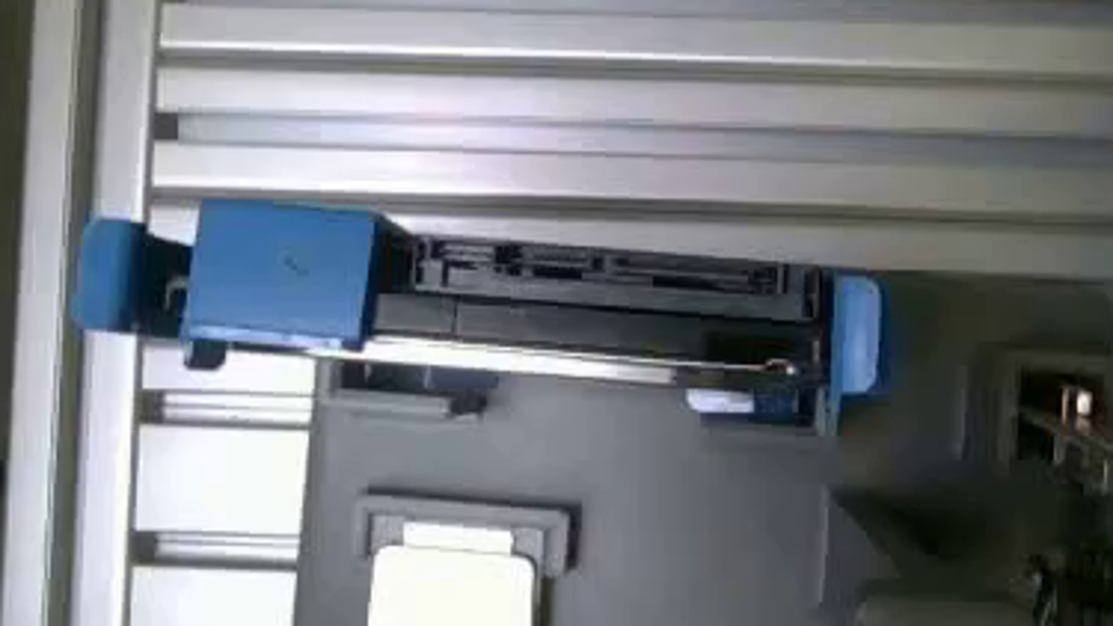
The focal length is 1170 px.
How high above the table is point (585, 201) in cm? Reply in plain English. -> It's 0.0 centimeters up.
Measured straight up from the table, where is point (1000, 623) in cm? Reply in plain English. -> It's 14.3 centimeters up.
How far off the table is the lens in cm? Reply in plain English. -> The camera is at 32.3 centimeters.
